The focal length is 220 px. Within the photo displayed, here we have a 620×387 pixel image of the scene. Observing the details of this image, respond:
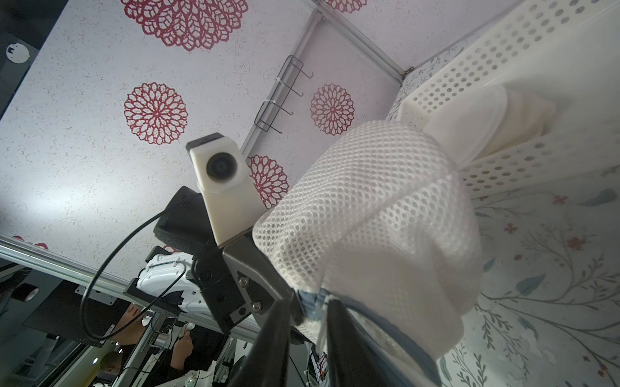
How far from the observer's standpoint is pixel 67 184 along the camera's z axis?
598mm

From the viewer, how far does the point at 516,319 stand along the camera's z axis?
0.775 ft

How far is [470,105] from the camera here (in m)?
0.349

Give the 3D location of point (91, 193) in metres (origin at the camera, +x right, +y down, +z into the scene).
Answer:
(-0.615, 0.010, 0.613)

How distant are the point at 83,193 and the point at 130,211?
120 millimetres

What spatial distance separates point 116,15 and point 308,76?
56.6 centimetres

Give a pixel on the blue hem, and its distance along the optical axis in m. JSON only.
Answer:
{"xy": [315, 299], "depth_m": 0.108}

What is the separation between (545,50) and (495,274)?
344 mm

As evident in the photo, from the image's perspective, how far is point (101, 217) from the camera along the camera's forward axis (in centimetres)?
62.4

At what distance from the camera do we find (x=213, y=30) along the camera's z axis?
26.38 inches

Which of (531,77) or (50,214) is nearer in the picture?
(531,77)

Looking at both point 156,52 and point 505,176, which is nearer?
point 505,176

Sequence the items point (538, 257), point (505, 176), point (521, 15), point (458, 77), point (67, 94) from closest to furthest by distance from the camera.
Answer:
point (538, 257)
point (505, 176)
point (521, 15)
point (458, 77)
point (67, 94)

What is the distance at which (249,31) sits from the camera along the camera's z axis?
69.7 centimetres

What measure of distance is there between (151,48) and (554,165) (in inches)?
35.58

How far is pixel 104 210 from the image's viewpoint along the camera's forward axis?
62.5 cm

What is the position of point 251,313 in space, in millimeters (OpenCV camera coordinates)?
(-47, 97, 181)

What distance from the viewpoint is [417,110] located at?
50.9 cm
